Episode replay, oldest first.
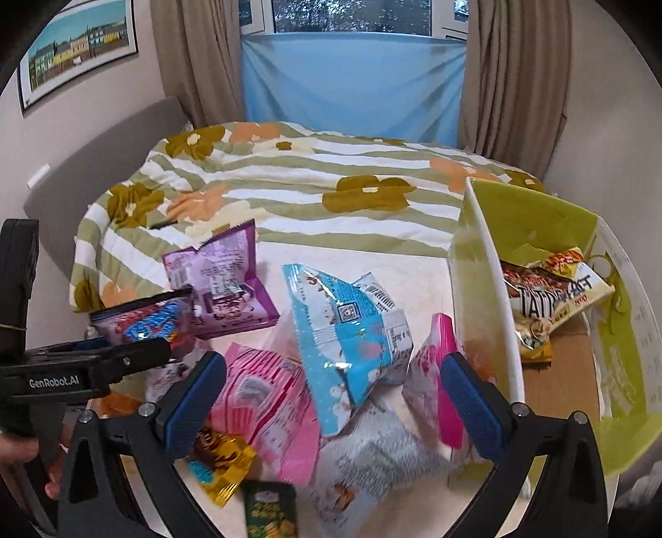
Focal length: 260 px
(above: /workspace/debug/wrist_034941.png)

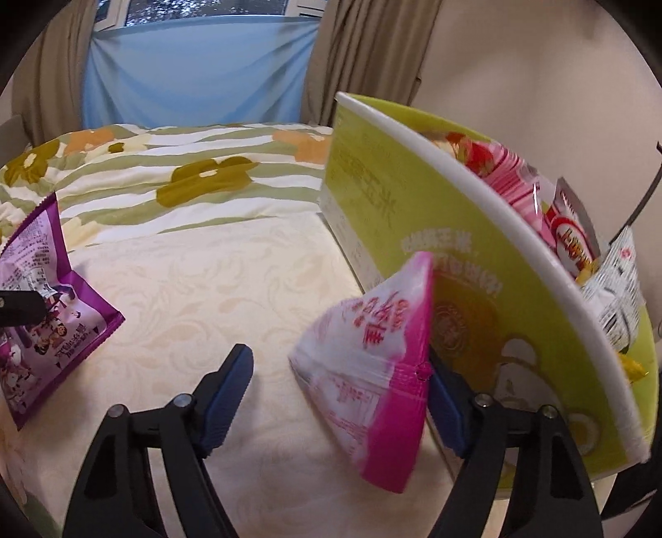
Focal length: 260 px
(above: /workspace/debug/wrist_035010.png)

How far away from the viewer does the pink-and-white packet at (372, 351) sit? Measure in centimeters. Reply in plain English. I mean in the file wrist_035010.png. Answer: About 9.9 cm.
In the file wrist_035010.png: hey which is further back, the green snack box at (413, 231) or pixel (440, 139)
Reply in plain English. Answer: I think pixel (440, 139).
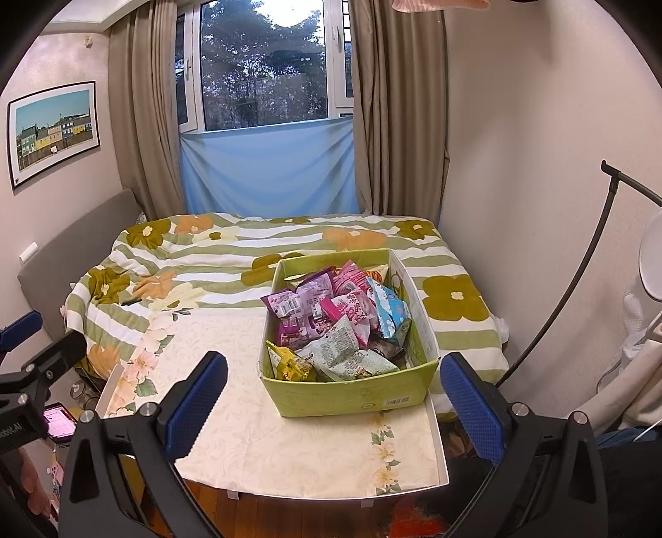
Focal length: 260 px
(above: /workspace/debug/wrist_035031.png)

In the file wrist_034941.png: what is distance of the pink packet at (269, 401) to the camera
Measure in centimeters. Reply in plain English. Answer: Roughly 15.9 cm from the viewpoint.
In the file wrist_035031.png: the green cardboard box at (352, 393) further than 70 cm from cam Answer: No
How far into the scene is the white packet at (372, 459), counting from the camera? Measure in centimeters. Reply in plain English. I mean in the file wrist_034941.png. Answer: 14.5 cm.
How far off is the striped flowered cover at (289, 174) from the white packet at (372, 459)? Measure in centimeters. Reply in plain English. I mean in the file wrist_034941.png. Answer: The distance is about 87.4 cm.
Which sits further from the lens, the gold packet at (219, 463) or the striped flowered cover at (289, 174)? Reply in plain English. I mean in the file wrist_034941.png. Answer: The striped flowered cover lies farther out.
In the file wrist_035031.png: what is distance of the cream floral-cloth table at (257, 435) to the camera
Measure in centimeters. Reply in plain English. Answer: Its depth is about 34.6 cm.
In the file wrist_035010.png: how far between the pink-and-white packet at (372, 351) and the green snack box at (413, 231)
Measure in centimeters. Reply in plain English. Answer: roughly 7.2 cm
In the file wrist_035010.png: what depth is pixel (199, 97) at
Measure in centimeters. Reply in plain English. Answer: The depth is 90.6 cm.
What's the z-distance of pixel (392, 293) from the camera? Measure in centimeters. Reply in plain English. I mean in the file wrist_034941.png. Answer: Somewhere near 30.4 cm.
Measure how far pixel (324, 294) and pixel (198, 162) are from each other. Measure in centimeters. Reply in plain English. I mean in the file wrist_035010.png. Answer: Estimated: 66.2 cm.
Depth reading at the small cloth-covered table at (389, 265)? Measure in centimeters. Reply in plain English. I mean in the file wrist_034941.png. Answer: Roughly 33.7 cm from the viewpoint.
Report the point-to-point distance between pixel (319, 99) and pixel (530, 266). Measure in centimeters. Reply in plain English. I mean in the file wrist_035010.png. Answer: My estimate is 131.7 cm.
